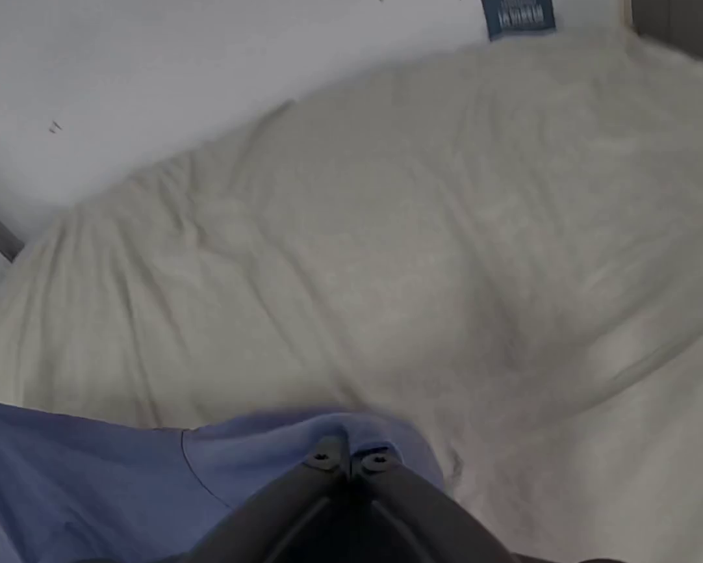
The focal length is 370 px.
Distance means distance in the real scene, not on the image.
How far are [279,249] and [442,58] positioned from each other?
2.039 feet

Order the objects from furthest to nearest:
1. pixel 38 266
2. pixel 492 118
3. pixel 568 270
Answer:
pixel 38 266, pixel 492 118, pixel 568 270

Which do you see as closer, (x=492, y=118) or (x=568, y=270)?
(x=568, y=270)

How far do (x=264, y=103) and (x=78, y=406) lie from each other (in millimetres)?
773

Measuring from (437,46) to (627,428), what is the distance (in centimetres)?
85.4

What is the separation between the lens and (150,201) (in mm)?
704

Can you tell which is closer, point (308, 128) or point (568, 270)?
point (568, 270)

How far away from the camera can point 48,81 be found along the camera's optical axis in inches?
27.02

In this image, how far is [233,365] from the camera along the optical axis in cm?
37.1

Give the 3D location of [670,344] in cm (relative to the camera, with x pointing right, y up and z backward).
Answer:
(27.2, -5.5, -23.5)

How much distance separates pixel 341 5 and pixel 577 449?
88.2cm

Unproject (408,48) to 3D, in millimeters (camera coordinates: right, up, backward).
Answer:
(135, 547, -752)

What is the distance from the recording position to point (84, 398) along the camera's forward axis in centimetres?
40.3

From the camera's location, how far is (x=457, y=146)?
0.488 metres

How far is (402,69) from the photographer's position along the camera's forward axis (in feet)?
2.462

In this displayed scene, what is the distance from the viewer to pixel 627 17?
52.6 cm

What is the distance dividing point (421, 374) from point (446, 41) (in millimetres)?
794

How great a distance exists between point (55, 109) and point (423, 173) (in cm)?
103.7

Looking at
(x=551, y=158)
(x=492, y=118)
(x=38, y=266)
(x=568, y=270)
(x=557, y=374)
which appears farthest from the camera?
(x=38, y=266)

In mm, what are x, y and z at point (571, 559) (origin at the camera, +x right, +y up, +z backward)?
(155, -196, -181)

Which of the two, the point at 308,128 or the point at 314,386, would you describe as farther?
the point at 308,128

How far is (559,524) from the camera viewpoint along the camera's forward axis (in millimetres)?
200

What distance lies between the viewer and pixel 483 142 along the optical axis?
475 mm
